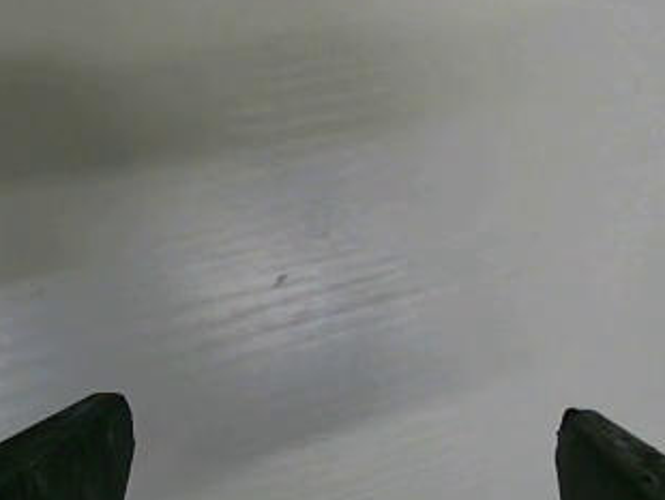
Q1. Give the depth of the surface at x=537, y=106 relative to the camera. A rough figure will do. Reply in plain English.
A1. 22 centimetres.

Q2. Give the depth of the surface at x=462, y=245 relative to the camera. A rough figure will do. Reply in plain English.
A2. 23 centimetres.

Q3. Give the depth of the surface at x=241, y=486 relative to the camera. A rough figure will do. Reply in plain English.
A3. 22 centimetres.

